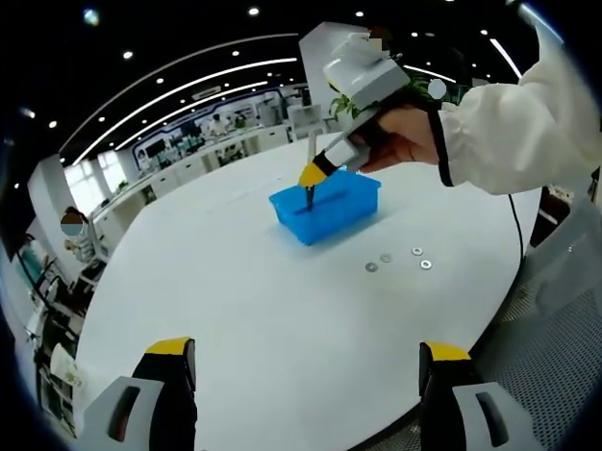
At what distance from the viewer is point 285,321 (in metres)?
0.205

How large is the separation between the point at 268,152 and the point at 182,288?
2.821ft

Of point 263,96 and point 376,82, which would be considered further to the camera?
point 263,96

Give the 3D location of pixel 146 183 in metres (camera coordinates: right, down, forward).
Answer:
(-2.058, -0.615, 2.099)

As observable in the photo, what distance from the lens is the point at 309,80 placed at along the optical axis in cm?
306.5

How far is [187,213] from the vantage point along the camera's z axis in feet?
1.825

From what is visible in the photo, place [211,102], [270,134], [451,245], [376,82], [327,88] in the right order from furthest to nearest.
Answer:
[211,102] > [327,88] > [270,134] > [451,245] > [376,82]

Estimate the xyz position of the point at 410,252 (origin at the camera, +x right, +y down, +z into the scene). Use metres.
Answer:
(0.148, 0.034, 0.246)

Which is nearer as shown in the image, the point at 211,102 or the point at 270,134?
the point at 270,134

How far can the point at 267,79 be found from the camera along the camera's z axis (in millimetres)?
4354

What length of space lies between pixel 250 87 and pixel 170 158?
9.052 ft

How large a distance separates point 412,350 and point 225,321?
0.212 m

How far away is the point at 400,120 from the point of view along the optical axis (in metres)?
0.149

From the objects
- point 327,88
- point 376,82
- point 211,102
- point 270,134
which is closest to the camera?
point 376,82

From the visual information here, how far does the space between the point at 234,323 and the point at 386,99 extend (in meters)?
0.288

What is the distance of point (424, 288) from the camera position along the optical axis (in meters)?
0.194

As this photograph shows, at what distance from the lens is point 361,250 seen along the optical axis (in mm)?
271

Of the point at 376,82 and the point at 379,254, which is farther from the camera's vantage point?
the point at 379,254

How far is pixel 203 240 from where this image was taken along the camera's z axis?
39.3 cm

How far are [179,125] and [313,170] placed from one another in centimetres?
574.4

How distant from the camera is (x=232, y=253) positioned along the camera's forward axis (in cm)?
33.4

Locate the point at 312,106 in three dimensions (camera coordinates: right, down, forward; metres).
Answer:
(0.134, -1.662, 2.472)
